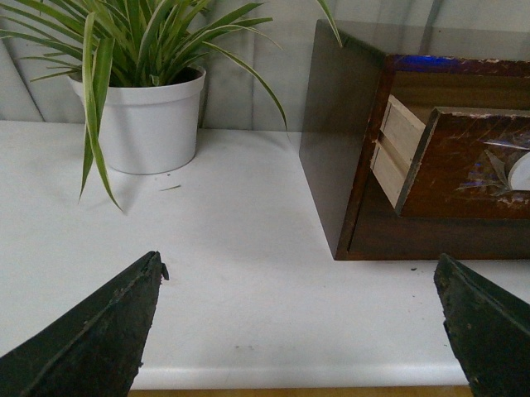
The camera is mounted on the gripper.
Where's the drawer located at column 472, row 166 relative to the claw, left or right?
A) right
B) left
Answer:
A
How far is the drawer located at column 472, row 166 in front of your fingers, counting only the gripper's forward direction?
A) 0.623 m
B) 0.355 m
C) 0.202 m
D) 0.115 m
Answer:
D
